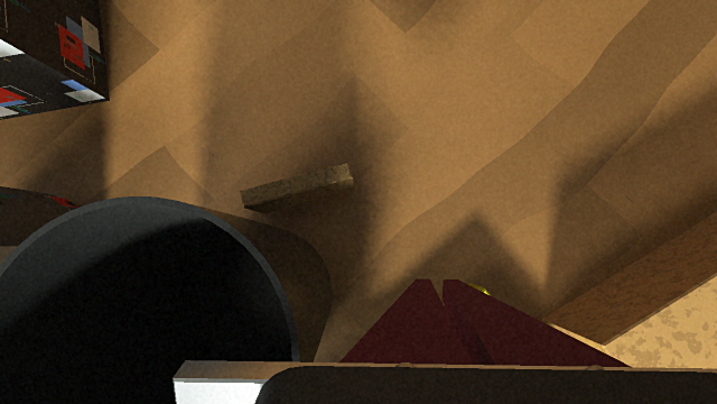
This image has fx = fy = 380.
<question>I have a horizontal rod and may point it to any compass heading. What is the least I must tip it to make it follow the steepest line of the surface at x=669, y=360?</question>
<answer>~0 deg.</answer>
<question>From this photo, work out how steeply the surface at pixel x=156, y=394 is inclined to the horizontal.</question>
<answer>~89 deg.</answer>
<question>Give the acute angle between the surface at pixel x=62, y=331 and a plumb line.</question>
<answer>~1 deg.</answer>
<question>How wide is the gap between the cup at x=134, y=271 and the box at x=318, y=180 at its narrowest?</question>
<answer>~0.006 metres.</answer>
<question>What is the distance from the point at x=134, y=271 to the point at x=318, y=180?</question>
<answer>~0.084 metres.</answer>
